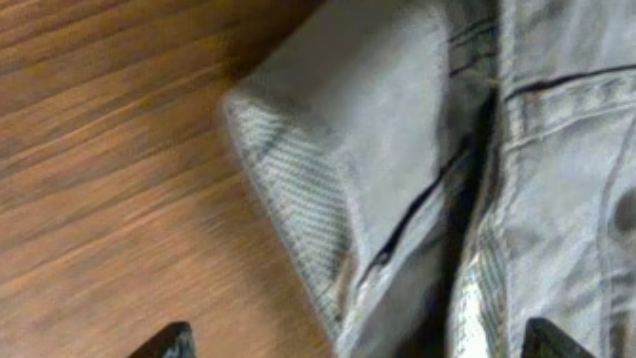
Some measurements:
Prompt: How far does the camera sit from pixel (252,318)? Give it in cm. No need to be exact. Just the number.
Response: 16

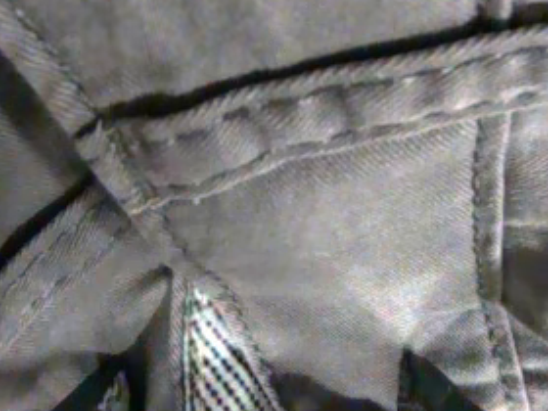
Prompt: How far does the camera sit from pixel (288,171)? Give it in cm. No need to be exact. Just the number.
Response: 8

